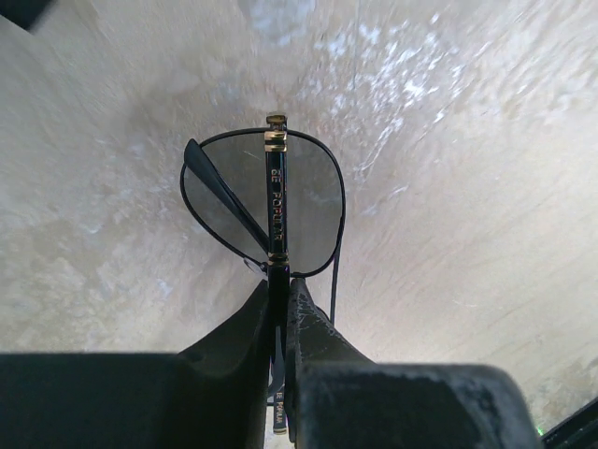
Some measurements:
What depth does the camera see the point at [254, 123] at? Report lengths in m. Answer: 0.151
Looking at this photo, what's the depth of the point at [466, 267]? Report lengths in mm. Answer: 217
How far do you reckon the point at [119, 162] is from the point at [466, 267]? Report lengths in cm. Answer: 19.3
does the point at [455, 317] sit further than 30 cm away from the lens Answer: no
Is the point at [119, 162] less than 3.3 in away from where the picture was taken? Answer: no
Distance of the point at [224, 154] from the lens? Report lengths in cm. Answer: 11.7
